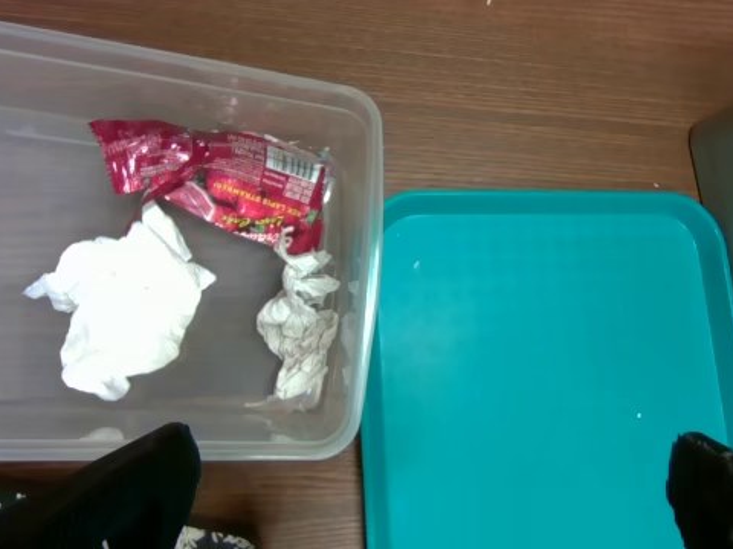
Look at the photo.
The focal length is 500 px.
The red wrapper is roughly 5 cm across.
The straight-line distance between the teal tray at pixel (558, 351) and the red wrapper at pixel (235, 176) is 25 cm.
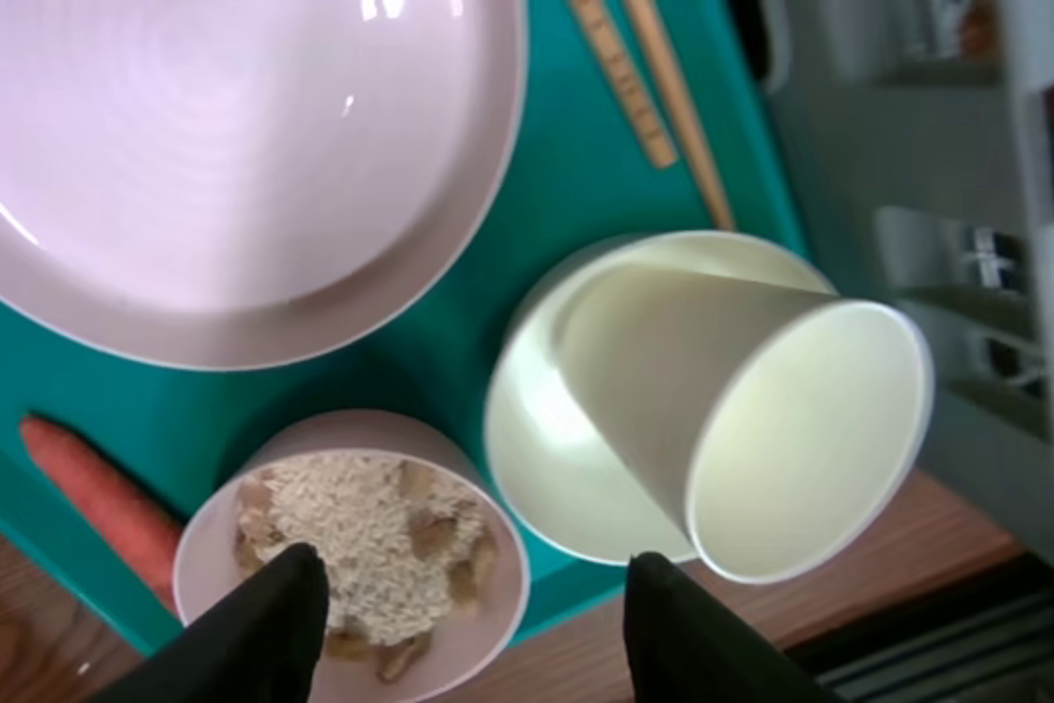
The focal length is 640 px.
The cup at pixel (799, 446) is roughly 7 cm across.
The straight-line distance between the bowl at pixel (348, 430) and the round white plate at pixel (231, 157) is 9 cm.
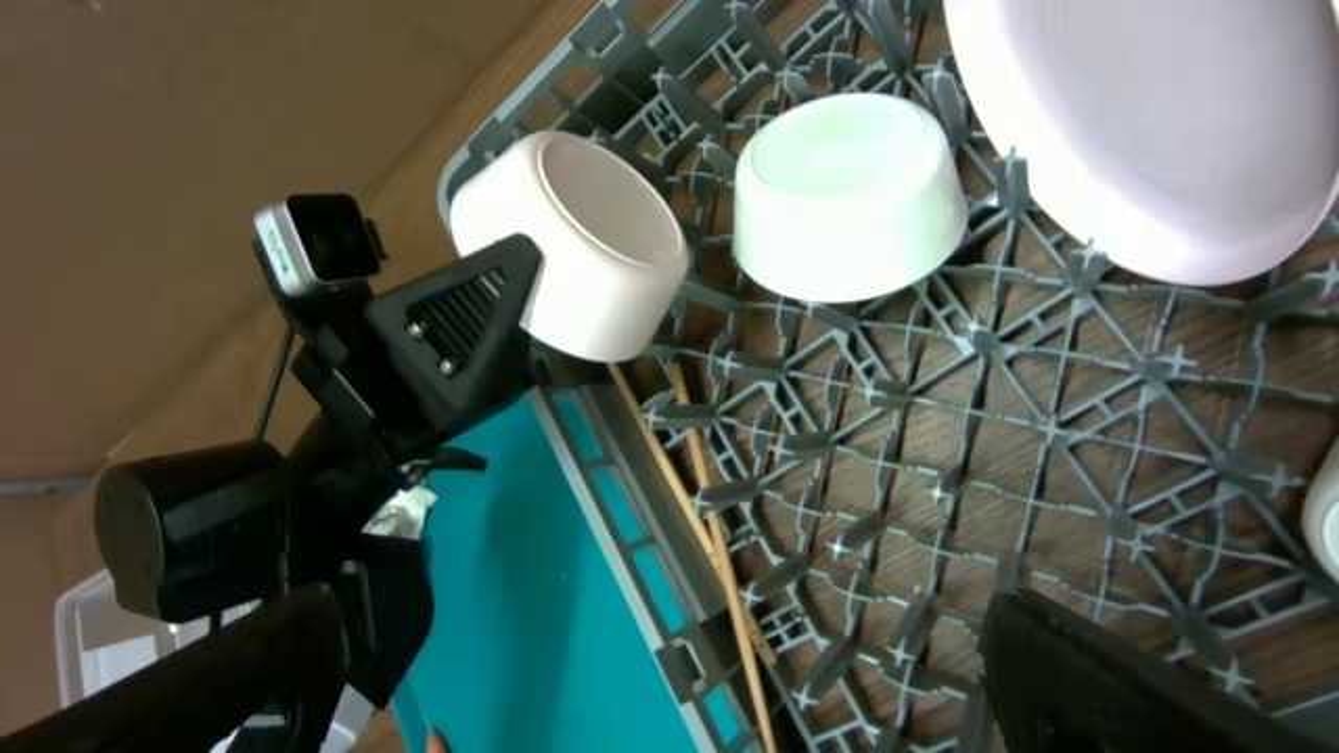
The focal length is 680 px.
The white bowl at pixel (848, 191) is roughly 11 cm across.
